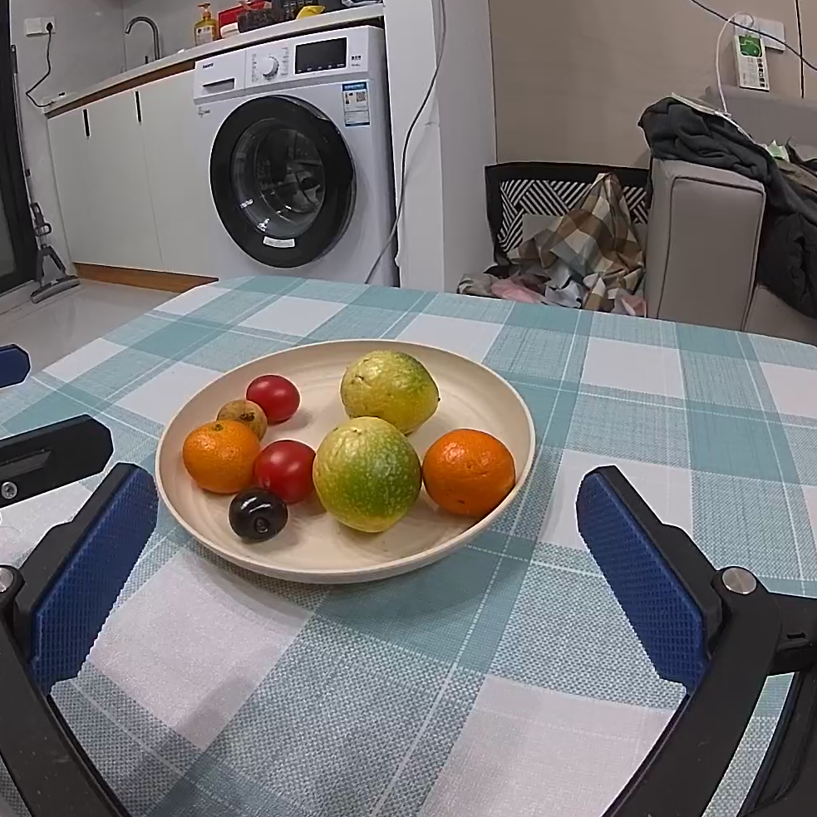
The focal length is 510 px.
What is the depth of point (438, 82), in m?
1.081
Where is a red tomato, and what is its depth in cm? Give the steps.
Position in the image: (276, 396)
Edge pixels: (257, 378), (292, 414)
Span in the image = √((292 - 257)² + (414 - 378)²) = 50 px
Actual span ≈ 3.0 cm
Depth = focal length · actual span / span in the image = 510 · 3.0 / 50 = 30.6 cm
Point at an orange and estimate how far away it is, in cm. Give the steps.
Position in the image: (465, 467)
Edge pixels: (436, 502), (499, 440)
Span in the image = √((499 - 436)² + (502 - 440)²) = 88 px
Actual span ≈ 3.8 cm
Depth = focal length · actual span / span in the image = 510 · 3.8 / 88 = 22.0 cm
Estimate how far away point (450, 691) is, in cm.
14.8
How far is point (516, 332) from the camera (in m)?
0.405
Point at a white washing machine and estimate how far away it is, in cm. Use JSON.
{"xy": [294, 115], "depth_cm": 119.6}
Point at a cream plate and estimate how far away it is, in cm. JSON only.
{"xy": [312, 549], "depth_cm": 21.4}
